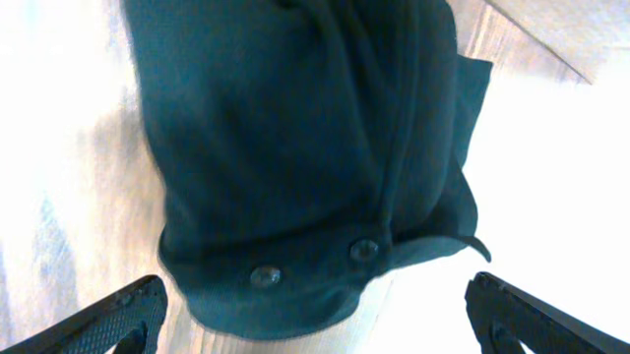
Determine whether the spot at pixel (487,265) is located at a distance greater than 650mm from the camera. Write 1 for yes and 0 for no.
0
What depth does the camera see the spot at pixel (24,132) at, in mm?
116mm
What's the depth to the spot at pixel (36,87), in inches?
4.5in
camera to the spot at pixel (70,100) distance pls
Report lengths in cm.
12.0cm
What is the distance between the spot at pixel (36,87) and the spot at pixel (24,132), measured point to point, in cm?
1.7cm
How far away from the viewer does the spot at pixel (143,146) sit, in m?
0.141m
